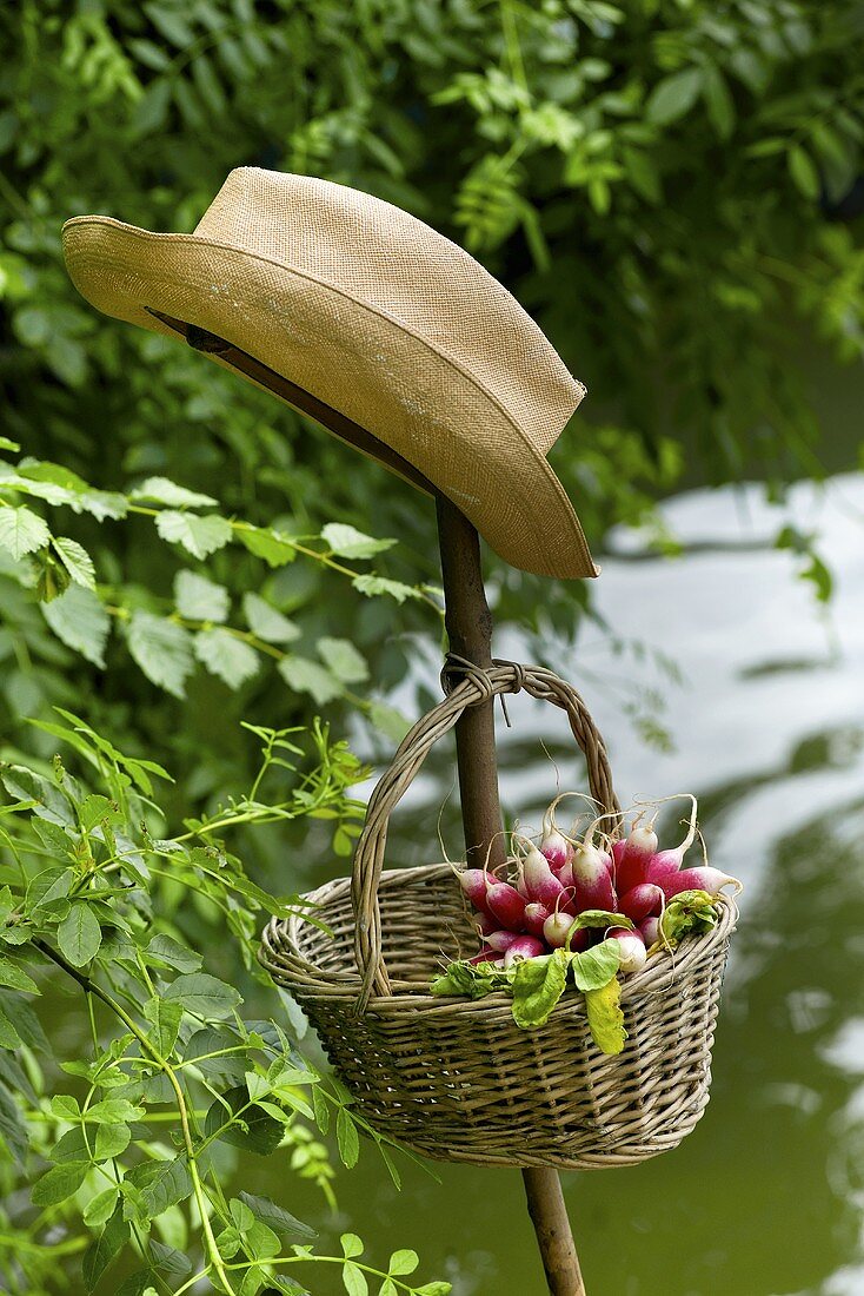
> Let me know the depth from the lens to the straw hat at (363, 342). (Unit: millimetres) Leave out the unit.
1101
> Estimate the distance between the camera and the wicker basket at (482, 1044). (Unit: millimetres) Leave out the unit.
1094
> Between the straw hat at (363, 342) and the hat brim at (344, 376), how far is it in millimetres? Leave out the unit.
23
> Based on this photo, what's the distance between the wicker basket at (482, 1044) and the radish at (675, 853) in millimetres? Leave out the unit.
173
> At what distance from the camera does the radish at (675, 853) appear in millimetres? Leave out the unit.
1186
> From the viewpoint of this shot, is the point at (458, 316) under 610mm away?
no
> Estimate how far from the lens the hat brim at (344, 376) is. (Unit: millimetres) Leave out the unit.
1112
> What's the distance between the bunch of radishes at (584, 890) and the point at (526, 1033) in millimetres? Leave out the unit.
105
